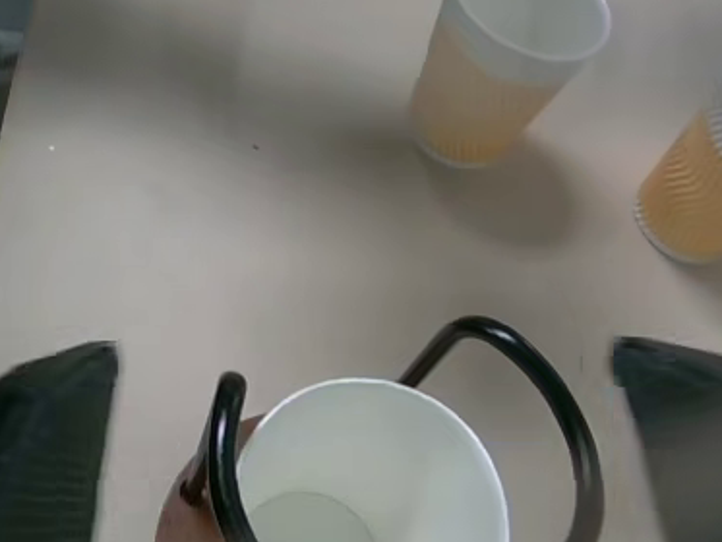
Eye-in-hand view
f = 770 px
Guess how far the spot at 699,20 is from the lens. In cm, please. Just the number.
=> 50
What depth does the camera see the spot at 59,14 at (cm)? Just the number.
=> 37
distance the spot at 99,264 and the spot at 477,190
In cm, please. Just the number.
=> 18
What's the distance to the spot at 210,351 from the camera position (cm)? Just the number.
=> 30
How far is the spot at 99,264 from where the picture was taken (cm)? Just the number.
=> 31
